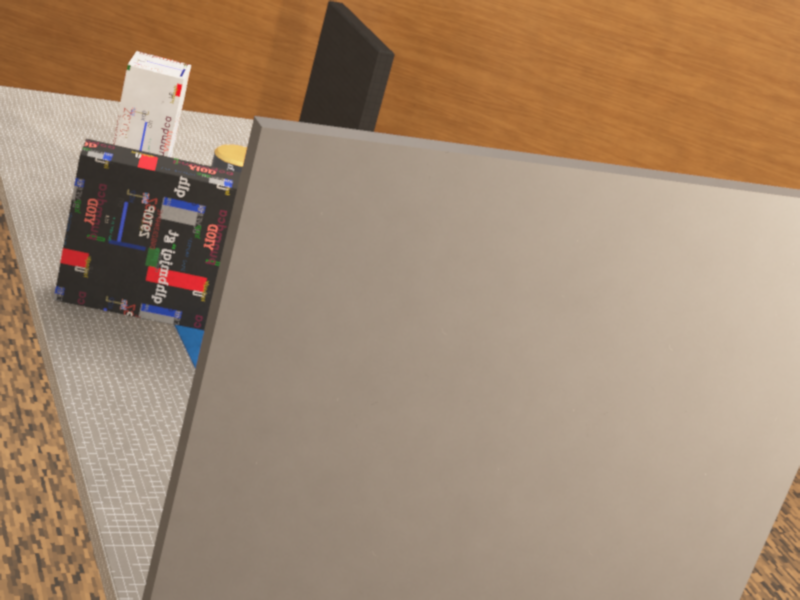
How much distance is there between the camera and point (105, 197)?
1606mm

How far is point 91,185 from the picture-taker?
1598mm

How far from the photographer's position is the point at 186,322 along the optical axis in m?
1.682

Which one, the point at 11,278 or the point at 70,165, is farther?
the point at 11,278

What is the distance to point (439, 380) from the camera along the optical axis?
107.3cm

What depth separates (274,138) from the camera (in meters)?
0.927

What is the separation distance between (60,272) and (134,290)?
8.8cm

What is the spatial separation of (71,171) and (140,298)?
1.451 ft

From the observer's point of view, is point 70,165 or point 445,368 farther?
point 70,165

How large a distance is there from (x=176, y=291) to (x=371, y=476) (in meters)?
0.635

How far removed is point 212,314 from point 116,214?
26.22 inches

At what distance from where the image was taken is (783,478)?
1264 millimetres

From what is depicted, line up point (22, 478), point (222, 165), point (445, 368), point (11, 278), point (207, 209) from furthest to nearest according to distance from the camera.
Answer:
point (11, 278)
point (22, 478)
point (222, 165)
point (207, 209)
point (445, 368)

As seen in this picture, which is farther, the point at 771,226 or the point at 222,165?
the point at 222,165

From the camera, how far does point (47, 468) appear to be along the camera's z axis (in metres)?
2.975

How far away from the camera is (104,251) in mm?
1635

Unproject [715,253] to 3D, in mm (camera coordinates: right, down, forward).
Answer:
(250, -37, 1108)

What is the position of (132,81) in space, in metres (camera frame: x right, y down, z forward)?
(-0.349, -0.285, 1.826)

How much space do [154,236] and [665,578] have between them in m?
0.717

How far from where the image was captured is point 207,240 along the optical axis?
1.638 m

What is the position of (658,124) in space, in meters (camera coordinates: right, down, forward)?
(0.757, -0.514, 4.097)

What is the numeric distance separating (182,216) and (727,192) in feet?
2.428

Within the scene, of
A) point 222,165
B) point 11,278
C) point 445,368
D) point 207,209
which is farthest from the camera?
point 11,278
